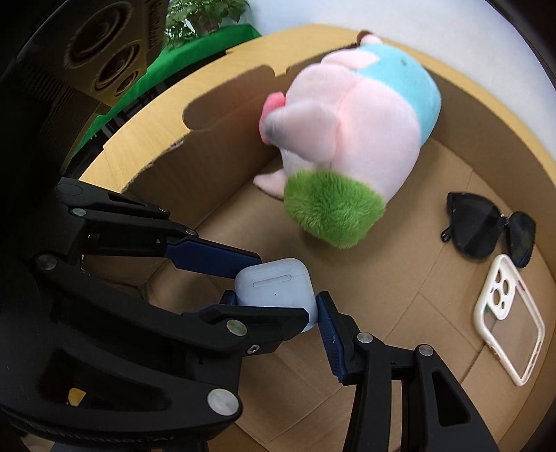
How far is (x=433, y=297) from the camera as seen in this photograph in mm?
123

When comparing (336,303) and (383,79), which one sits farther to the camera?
(336,303)

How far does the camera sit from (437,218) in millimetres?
142

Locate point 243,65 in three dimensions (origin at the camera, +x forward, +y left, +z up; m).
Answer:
(0.318, 0.062, 0.348)

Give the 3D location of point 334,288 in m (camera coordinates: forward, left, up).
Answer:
(0.140, -0.041, -0.033)

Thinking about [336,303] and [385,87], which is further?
[336,303]

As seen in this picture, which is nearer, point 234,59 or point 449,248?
point 449,248

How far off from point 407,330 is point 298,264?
0.094 m

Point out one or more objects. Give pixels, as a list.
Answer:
- black sunglasses [490, 233]
- cream phone case [507, 313]

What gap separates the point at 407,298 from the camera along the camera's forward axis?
12.7 cm

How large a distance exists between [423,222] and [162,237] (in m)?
0.185

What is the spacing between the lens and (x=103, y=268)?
12.3 centimetres

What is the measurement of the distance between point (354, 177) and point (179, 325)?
0.094 m

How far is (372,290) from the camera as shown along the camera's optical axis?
135mm

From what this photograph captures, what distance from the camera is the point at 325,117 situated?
0.249 feet

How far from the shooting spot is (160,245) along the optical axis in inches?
3.85

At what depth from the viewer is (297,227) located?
0.160 m

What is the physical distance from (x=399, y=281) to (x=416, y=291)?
0.054 ft
